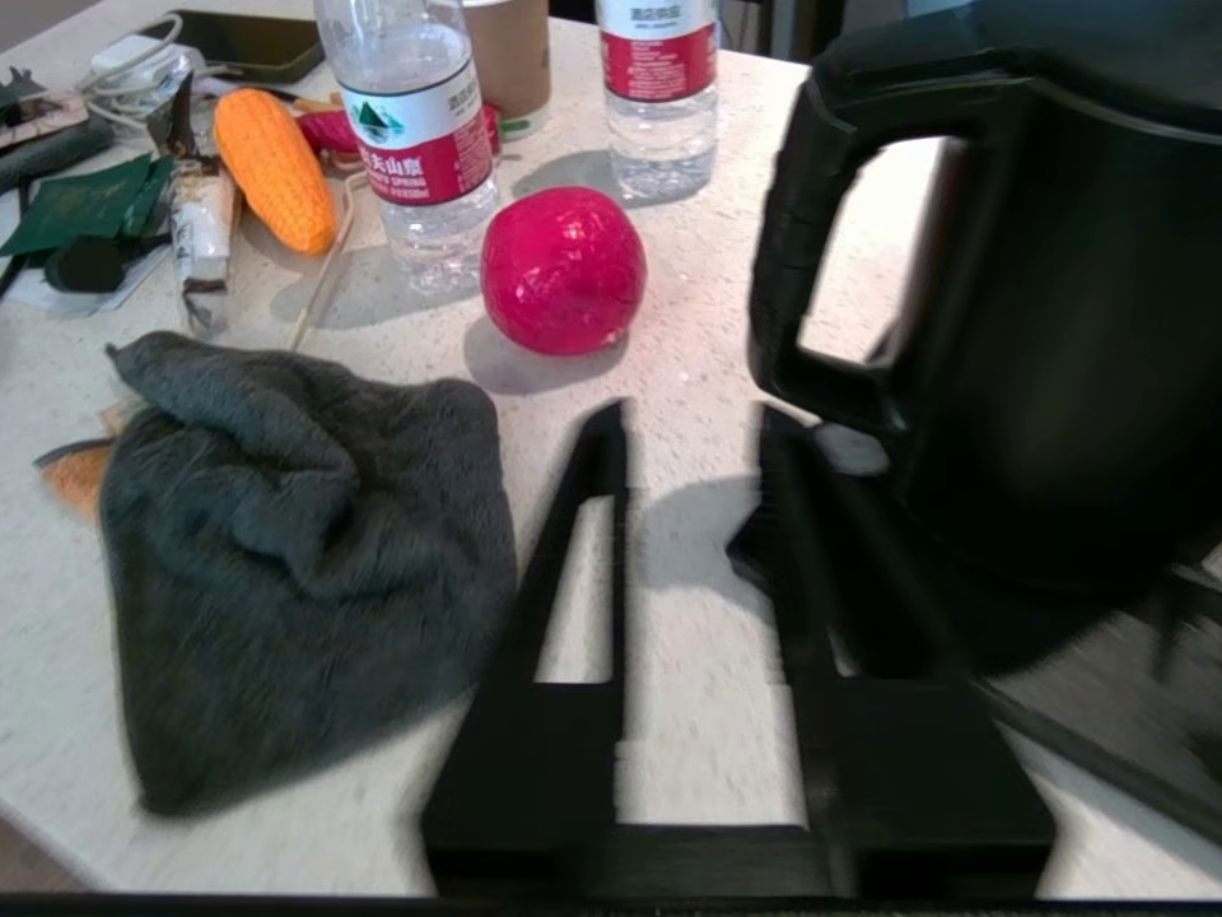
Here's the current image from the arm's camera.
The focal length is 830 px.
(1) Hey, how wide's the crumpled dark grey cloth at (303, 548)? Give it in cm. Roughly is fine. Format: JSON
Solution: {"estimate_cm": 17}
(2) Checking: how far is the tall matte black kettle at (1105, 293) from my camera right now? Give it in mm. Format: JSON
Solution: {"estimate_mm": 232}
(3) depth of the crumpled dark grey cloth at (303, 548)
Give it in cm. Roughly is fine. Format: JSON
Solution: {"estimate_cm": 33}
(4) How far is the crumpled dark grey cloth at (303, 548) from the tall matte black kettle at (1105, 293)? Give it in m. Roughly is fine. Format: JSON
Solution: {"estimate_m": 0.29}
